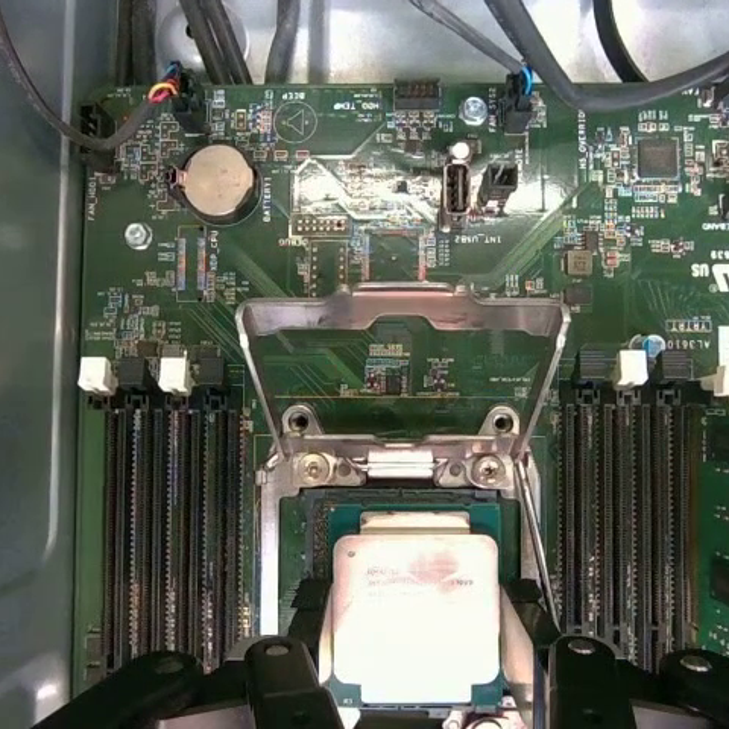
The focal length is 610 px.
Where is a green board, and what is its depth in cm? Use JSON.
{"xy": [623, 189], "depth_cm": 16.8}
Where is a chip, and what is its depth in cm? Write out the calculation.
Position in the image: (656, 155)
Edges: (637, 158), (678, 158)
Apparent span = 678 − 637 = 41 px
Actual span ≈ 1.1 cm
Distance from the camera = focal length × actual span ÷ apparent span = 610 × 1.1 ÷ 41 = 16.4 cm
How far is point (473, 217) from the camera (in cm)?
16.8
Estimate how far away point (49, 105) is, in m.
0.157
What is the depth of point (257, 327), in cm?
16.7
